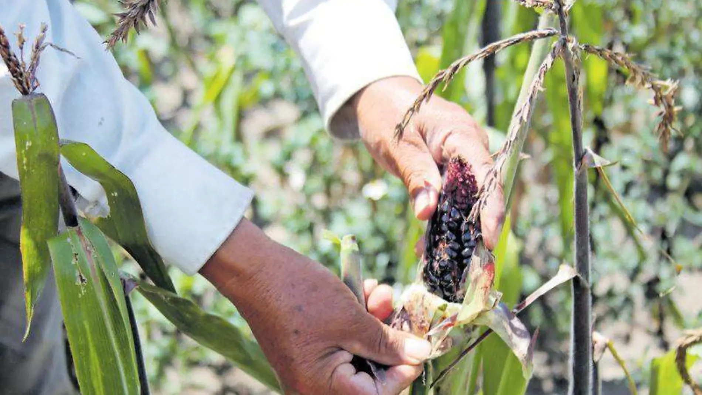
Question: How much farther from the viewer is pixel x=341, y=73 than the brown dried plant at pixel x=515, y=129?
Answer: 53 cm

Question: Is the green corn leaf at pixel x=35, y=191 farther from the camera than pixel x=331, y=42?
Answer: No

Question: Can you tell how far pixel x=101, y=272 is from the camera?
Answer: 153 cm

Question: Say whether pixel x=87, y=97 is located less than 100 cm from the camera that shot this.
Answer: No

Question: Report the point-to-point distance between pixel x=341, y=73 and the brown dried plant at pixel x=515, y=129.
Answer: 57 cm

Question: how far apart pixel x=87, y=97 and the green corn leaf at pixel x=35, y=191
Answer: 22 cm

